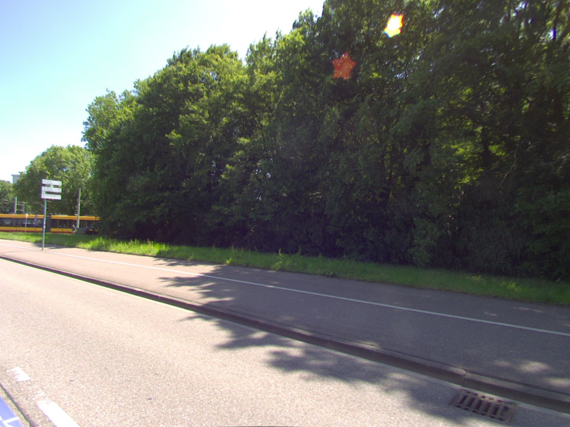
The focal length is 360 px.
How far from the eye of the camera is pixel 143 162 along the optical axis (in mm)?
28851

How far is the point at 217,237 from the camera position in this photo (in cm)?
2642

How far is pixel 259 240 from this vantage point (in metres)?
21.0

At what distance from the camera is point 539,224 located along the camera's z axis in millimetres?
12305

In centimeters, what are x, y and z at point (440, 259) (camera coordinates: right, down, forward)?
(587, 171, 1385)

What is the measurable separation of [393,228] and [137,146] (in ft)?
88.8

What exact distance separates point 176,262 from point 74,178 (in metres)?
70.6

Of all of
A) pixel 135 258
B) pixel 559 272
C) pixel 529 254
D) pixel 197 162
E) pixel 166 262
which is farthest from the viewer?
pixel 197 162

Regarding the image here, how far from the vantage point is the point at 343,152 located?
17.1 meters

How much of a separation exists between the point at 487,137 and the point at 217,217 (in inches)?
715

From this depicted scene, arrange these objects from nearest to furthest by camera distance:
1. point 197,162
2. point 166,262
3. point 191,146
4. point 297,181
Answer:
point 166,262 < point 297,181 < point 197,162 < point 191,146

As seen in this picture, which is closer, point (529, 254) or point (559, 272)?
point (559, 272)

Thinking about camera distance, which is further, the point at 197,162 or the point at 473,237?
the point at 197,162

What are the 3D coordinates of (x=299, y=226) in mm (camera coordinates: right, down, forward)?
(779, 709, 19445)

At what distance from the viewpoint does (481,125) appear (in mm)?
13931

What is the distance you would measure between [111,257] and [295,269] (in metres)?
10.6

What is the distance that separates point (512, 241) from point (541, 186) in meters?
1.92

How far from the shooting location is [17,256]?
694 inches

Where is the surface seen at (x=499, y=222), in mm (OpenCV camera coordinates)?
(7141, 278, 12299)

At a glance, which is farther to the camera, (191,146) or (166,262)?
(191,146)

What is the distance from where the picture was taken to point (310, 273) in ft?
35.1

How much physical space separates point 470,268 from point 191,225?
813 inches

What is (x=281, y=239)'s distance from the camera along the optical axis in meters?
20.3
